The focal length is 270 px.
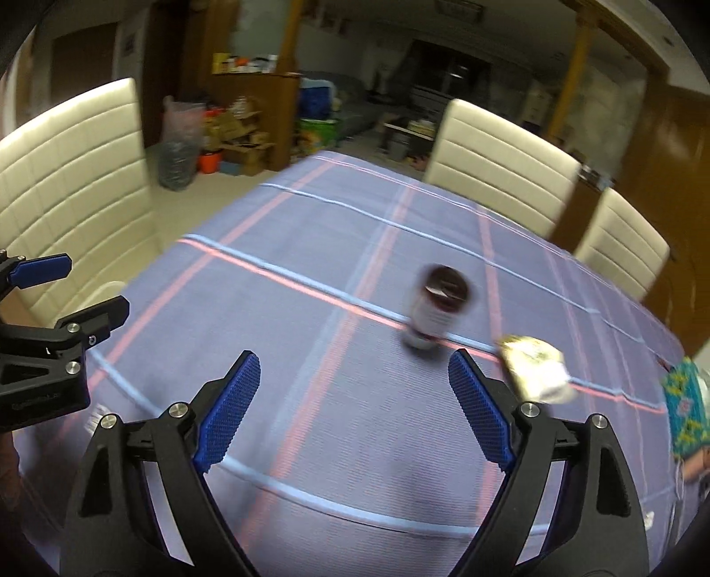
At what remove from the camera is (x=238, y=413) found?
0.085 m

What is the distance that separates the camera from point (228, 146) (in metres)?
1.858

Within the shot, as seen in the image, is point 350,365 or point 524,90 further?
point 524,90

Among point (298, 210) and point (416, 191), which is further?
point (416, 191)

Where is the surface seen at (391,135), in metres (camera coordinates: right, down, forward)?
(0.436, -1.777, 2.901)

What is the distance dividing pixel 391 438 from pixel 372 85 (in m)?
6.242

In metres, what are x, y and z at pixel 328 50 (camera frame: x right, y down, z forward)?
(-0.411, -3.713, 3.136)

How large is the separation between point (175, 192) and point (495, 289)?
2.195 meters

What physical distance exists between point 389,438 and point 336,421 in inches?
1.57

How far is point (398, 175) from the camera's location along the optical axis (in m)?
0.521

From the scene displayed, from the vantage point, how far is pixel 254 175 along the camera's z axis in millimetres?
2043

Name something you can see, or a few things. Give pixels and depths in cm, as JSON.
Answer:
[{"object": "crumpled wrapper", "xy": [534, 368], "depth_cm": 20.0}, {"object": "dark bottle", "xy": [436, 306], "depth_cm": 18.6}, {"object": "bench", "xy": [337, 275], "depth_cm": 27.4}]

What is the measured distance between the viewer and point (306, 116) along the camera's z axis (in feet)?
7.360

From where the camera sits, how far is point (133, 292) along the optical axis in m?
0.201

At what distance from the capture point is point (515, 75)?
3.419 m

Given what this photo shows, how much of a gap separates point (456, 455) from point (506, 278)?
26.1cm

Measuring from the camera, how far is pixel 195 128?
1.601 meters
